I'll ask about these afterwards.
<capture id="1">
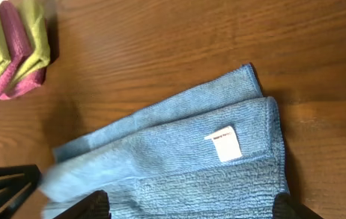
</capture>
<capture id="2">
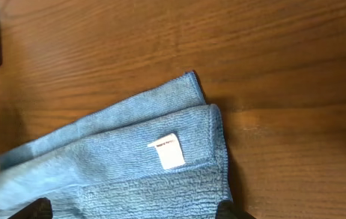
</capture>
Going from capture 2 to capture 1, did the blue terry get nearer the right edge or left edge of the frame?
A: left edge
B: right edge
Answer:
B
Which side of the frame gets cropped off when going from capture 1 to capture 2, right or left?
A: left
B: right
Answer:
A
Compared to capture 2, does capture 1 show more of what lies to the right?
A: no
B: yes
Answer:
A
